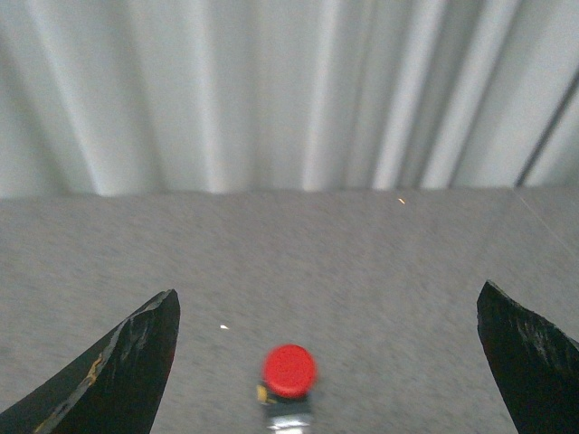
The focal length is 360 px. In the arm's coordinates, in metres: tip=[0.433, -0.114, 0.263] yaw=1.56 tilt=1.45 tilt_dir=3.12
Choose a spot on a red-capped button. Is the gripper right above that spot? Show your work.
Red-capped button: pixel (289, 384)
Spot straight below the gripper: below the picture
Offset right in the picture ≈ 0.001 m
Offset up in the picture ≈ 0.060 m
Picture right, in the arm's axes = (cos(yaw), sin(yaw)) = (cos(1.56), sin(1.56)) = (0.011, 1.000)
Picture up, in the arm's axes = (-sin(yaw), cos(yaw)) = (-1.000, 0.011)
Move = offset right × picture right + offset up × picture up = 0.001 × (0.011, 1.000) + 0.060 × (-1.000, 0.011) = (-0.060, 0.002) m
Target = tip + move = (0.433, -0.114) + (-0.060, 0.002) = (0.373, -0.112) m
Distance to move = √((-0.060)² + 0.002²) = 0.060 m
Lined up (within 0.02 m)? 0.060 ≥ 0.02, so no
